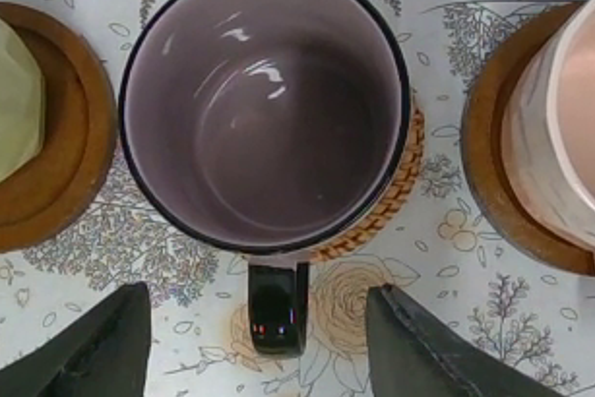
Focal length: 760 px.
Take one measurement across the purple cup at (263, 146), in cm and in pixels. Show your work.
Physical size ≈ 8.6 cm
Endpoints: (124, 73), (373, 204)
Apparent size = √((373 - 124)² + (204 - 73)²) = 281 px
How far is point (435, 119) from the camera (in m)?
0.31
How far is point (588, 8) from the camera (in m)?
0.21
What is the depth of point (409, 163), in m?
0.31
